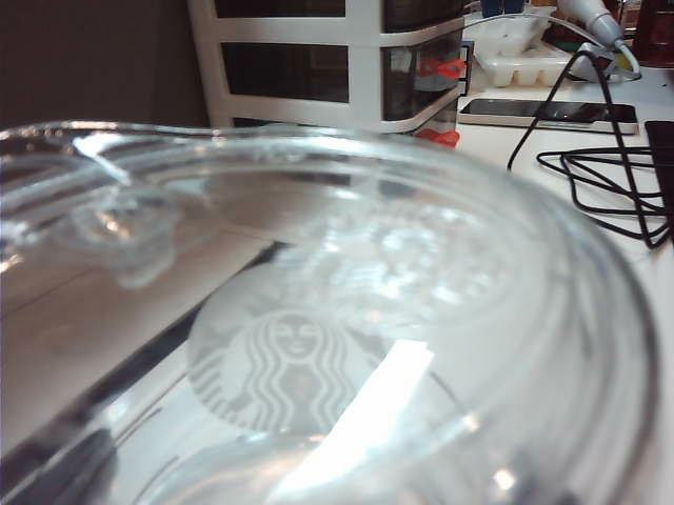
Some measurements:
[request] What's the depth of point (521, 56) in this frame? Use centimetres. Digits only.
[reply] 62.3
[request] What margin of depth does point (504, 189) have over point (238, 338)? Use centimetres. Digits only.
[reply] 11.0
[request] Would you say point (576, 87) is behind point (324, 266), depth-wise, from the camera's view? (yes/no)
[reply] Yes
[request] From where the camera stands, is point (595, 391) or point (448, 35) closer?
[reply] point (595, 391)
